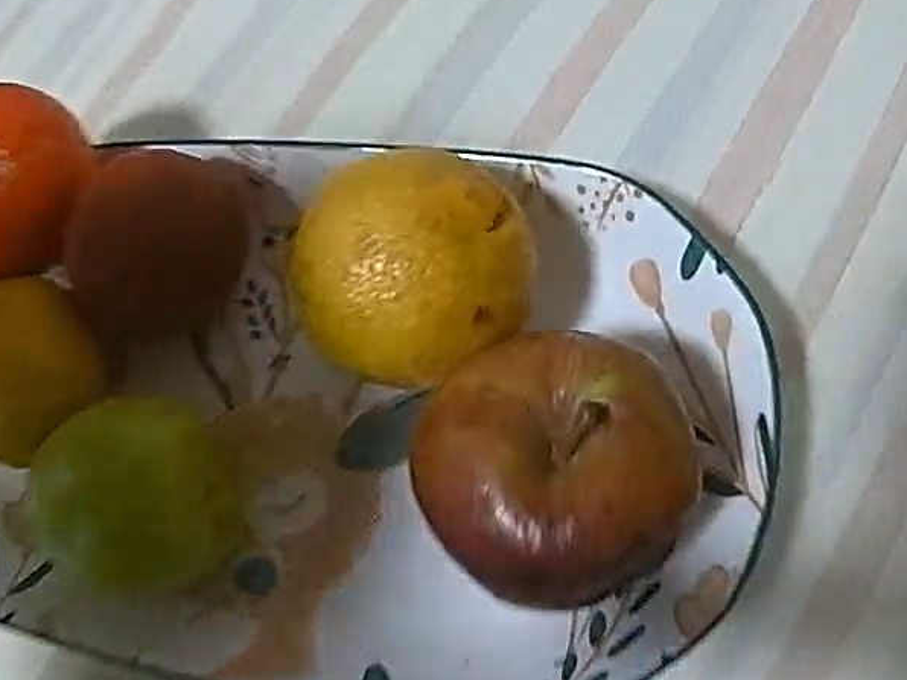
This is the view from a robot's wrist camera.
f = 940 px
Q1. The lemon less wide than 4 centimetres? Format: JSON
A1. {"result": false}

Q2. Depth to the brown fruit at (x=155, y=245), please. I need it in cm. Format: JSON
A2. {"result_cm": 23.8}

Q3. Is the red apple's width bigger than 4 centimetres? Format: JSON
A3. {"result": true}

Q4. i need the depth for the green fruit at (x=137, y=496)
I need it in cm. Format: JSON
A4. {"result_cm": 22.0}

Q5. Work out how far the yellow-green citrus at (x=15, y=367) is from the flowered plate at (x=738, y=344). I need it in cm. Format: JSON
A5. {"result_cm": 19.2}

